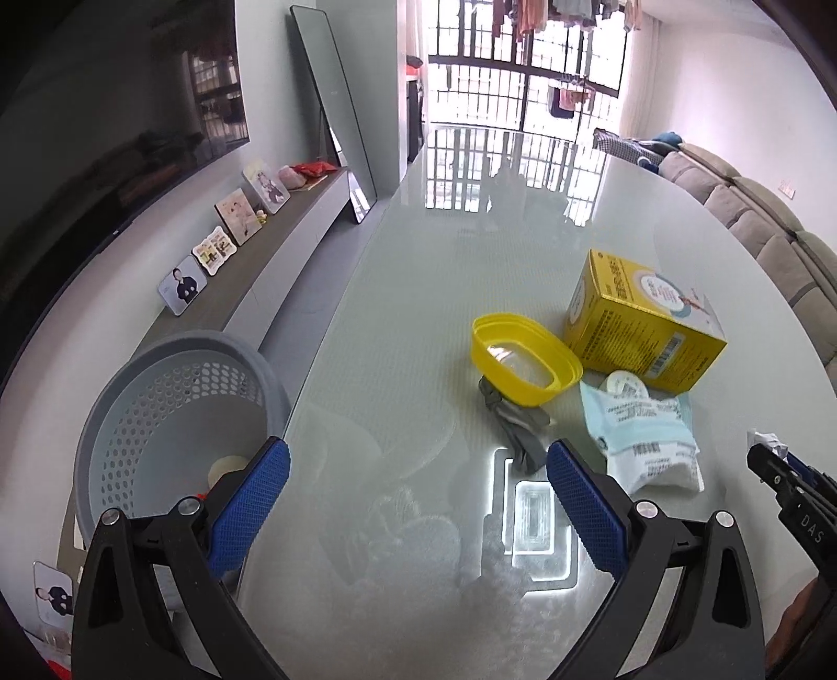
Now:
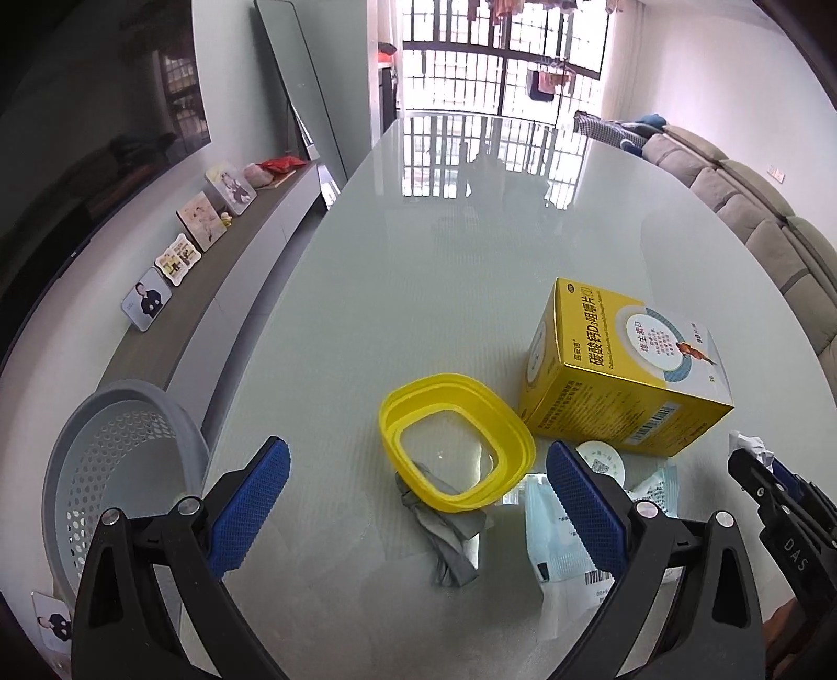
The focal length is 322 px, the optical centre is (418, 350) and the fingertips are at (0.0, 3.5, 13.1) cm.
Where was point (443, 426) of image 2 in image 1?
[510, 354]
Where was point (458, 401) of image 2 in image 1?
[518, 337]
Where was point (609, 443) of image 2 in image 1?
[634, 373]
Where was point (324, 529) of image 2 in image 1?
[414, 434]
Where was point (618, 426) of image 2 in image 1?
[640, 356]
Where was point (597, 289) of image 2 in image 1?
[619, 258]
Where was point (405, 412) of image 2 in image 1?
[484, 337]
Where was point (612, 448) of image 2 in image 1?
[637, 377]
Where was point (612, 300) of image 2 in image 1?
[630, 265]
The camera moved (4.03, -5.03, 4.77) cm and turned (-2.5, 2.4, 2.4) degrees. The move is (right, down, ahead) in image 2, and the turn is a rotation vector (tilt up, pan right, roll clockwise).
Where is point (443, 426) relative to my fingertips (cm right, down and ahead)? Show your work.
In image 1: (510, 354)
Lens distortion: small
Without the rotation = (510, 354) rotated by (2.5, -2.4, -2.4) degrees = (495, 336)
Shift in y = 336 - 426 = -90 px
Pixels from centre = 336 - 350 = -14 px
Depth = (focal length · move down - pixels from centre · move ahead) / shift = (322 · (-5.03) - (-14) · 4.77) / (-90) = (-1619.66 - (-66.78)) / (-90) = -1552.88 / (-90) = 17.3 cm
Right of the camera ≈ 1.4 cm
Down from the camera ≈ 4.2 cm
From the fingertips = (right, down, depth) - fingertips = (1.4, 4.2, 17.3) - (0.0, 3.5, 13.1) = (1.4, 0.7, 4.2) cm
Between the fingers? no
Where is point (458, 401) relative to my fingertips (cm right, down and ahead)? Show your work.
In image 1: (518, 337)
Lens distortion: small
Without the rotation = (518, 337) rotated by (2.5, -2.4, -2.4) degrees = (503, 319)
Shift in y = 319 - 401 = -82 px
Pixels from centre = 319 - 350 = -31 px
Depth = (focal length · move down - pixels from centre · move ahead) / shift = (322 · (-5.03) - (-31) · 4.77) / (-82) = (-1619.66 - (-147.87)) / (-82) = -1471.79 / (-82) = 17.9 cm
Right of the camera = (x - centre x) · depth / focal length = (458 - 418) · 17.9 / 322 = 2.2 cm
Down from the camera = (y - centre y) · depth / focal length = (401 - 350) · 17.9 / 322 = 2.8 cm
From the fingertips = (right, down, depth) - fingertips = (2.2, 2.8, 17.9) - (0.0, 3.5, 13.1) = (2.2, -0.7, 4.8) cm
Between the fingers? no
